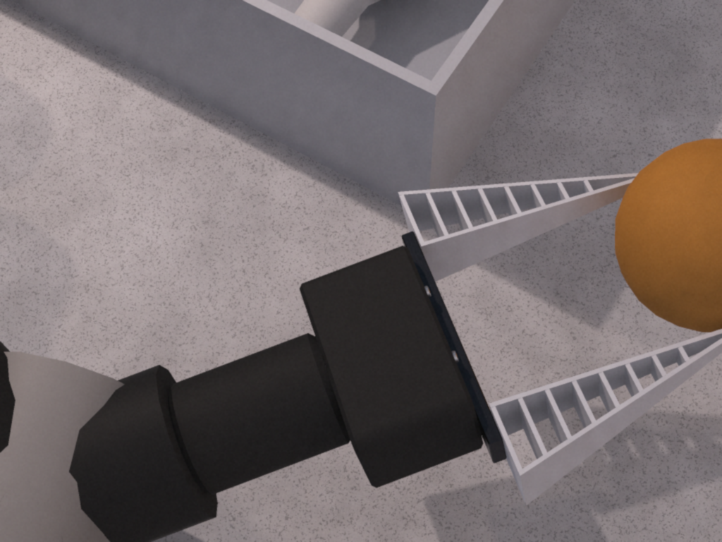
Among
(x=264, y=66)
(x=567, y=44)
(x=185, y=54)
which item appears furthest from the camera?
(x=567, y=44)

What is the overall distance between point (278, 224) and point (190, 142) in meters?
0.08

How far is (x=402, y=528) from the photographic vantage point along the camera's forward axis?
55.5cm

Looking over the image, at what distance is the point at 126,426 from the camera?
0.45 meters

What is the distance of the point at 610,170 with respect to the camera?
64.4 centimetres

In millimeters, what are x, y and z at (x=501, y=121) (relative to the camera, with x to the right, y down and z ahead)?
(83, -88, 660)

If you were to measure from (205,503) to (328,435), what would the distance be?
0.06m

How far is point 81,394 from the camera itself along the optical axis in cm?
45.3

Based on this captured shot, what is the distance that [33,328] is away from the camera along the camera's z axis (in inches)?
23.89

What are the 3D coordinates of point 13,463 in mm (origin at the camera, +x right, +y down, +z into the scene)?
(-136, 75, 436)

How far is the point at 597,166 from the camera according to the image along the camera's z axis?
25.40 inches

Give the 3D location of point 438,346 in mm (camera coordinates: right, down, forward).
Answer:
(31, 31, 450)

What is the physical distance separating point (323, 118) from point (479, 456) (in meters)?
0.20

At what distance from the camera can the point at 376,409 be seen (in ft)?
1.45

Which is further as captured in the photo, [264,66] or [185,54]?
[185,54]

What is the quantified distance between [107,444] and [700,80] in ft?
1.38

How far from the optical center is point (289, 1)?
69.9 cm

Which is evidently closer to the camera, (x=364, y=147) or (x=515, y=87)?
(x=364, y=147)

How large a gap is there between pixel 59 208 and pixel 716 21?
1.350 feet

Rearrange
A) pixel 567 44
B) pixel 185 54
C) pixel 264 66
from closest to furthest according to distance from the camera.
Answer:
pixel 264 66, pixel 185 54, pixel 567 44

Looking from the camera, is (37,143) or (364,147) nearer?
(364,147)

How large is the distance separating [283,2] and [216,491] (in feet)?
1.14

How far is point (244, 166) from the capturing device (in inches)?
25.58
